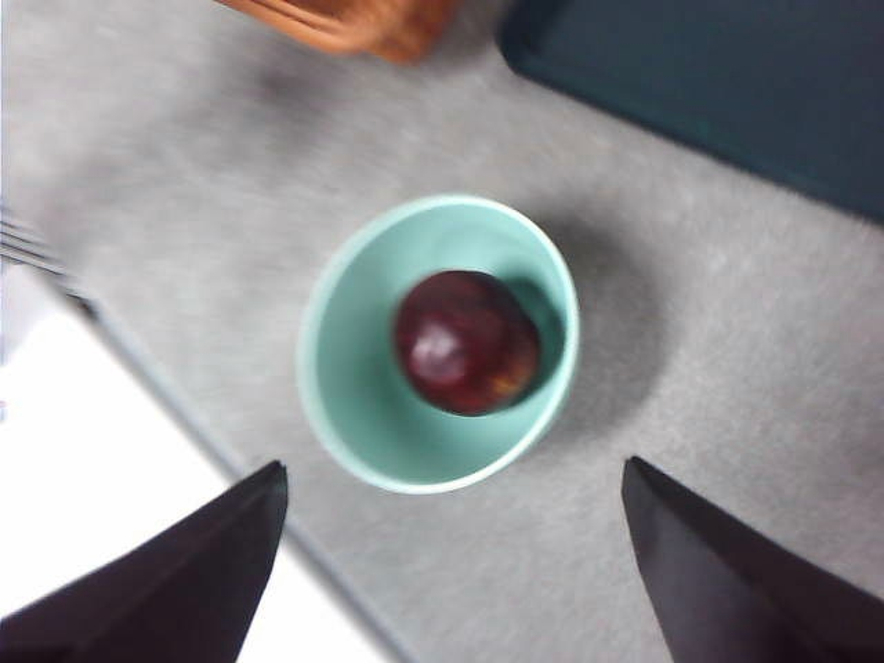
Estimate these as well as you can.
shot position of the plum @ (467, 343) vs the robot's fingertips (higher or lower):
higher
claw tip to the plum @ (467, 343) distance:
0.110 metres
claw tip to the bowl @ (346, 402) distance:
0.153 metres
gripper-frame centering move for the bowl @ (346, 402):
left: 0.047 metres, then down: 0.055 metres
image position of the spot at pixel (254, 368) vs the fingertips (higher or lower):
higher
